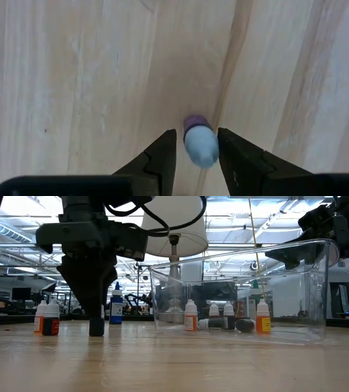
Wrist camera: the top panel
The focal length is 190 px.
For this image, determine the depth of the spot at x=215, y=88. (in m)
~0.124 m
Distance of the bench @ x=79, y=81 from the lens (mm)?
~124 mm
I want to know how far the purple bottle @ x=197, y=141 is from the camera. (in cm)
~9.4 cm
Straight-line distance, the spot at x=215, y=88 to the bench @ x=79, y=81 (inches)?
~3.6 in
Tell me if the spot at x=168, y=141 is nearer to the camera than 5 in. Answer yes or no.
yes
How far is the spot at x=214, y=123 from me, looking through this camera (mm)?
~128 mm
